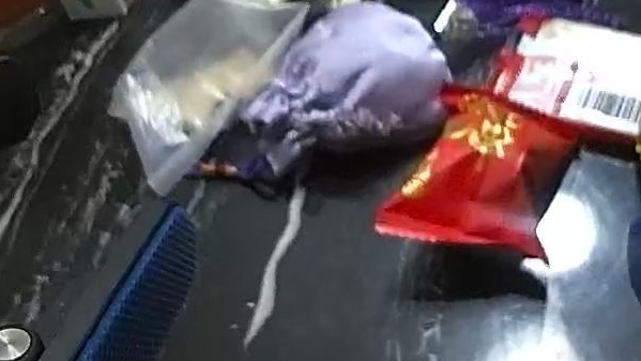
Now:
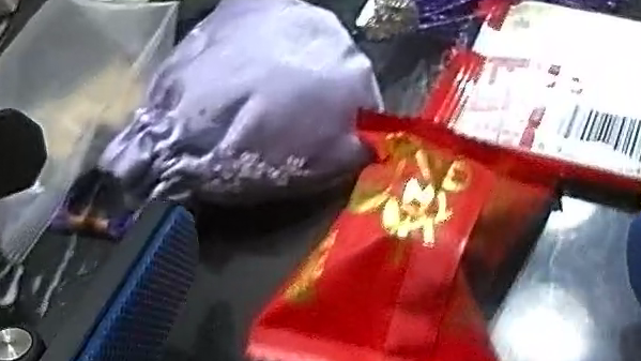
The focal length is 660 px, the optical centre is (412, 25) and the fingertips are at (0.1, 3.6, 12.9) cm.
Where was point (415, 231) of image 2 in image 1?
[491, 149]
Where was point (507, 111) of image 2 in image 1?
[542, 91]
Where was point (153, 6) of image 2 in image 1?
[286, 7]
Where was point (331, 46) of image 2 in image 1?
[419, 41]
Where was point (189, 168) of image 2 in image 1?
[318, 119]
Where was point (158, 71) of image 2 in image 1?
[291, 52]
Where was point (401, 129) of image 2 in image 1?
[474, 93]
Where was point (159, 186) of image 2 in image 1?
[291, 134]
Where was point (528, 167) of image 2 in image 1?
[558, 126]
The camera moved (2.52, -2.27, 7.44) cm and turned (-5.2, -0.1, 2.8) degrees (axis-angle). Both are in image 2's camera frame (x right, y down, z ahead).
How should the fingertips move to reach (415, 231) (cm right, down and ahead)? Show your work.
Same point in image 1: (491, 149)
Lens distortion: small
Without the rotation = (491, 149) rotated by (5.2, 0.1, -2.8) degrees = (496, 84)
Shift in y = 84 - 231 = -147 px
Pixels from centre = 84 - 25 = 59 px
Depth = (focal length × move down - pixels from centre × move ahead) / shift = (660 × (-2.27) - 59 × 7.44) / (-147) = (-1498.2 - 438.96) / (-147) = -1937.16 / (-147) = 13.2 cm
Right of the camera ≈ 0.1 cm
Down from the camera ≈ 4.3 cm
Offset = (right, down, depth) - fingertips = (0.1, 4.3, 13.2) - (0.1, 3.6, 12.9) = (0.0, 0.7, 0.3) cm
Would closing now pinch that exact spot? yes
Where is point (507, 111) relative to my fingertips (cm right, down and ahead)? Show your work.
Same point in image 1: (542, 91)
Lens distortion: small
Without the rotation = (542, 91) rotated by (5.2, 0.1, -2.8) degrees = (544, 24)
Shift in y = 24 - 111 = -87 px
Pixels from centre = 24 - 25 = -1 px
Depth = (focal length × move down - pixels from centre × move ahead) / shift = (660 × (-2.27) - (-1) × 7.44) / (-87) = (-1498.2 - (-7.44)) / (-87) = -1490.76 / (-87) = 17.1 cm
Right of the camera = (x - centre x) × depth / focal length = (507 - 412) × 17.1 / 660 = 2.5 cm
Down from the camera = (y - centre y) × depth / focal length = (111 - 25) × 17.1 / 660 = 2.2 cm
Offset = (right, down, depth) - fingertips = (2.5, 2.2, 17.1) - (0.1, 3.6, 12.9) = (2.4, -1.4, 4.2) cm
Would closing now pinch that exact spot? no
